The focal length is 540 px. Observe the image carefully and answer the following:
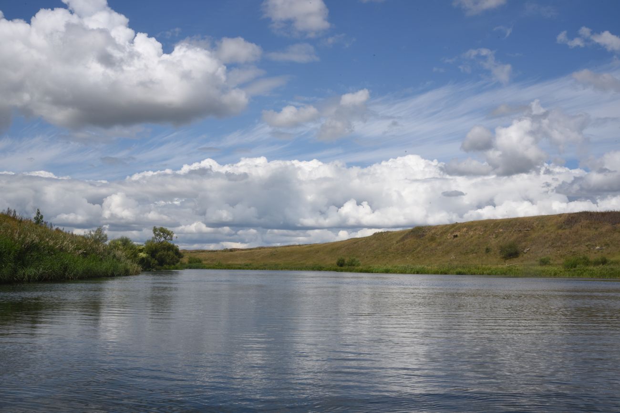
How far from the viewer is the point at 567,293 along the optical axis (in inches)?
1464

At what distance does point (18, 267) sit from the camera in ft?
119

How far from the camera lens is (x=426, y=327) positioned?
17766 mm

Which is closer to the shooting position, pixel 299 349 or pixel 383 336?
pixel 299 349

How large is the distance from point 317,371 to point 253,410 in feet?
9.43

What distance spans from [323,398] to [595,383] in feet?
16.9

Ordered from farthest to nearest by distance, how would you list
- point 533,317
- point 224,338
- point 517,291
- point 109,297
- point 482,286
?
1. point 482,286
2. point 517,291
3. point 109,297
4. point 533,317
5. point 224,338

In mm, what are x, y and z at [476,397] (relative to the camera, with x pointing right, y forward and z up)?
(2746, 8930, -3143)

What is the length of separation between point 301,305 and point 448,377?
15.7 m

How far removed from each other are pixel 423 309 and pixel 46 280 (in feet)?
97.3

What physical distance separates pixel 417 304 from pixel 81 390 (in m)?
20.7

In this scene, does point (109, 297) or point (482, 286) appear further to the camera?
point (482, 286)

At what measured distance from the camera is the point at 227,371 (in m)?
10.5

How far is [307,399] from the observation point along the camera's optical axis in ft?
28.1

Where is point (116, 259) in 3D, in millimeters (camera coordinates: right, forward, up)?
(-21462, 60156, -5928)

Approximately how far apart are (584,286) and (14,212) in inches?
2044

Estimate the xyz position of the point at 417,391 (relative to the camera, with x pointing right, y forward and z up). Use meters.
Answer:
(1.83, 9.24, -3.15)

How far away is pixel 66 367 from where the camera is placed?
1039 centimetres

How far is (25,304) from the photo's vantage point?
72.7 ft

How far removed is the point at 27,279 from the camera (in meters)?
37.5

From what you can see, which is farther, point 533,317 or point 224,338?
point 533,317

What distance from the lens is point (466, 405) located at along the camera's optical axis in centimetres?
843

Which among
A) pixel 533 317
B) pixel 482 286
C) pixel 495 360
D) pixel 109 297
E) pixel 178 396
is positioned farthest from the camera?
pixel 482 286
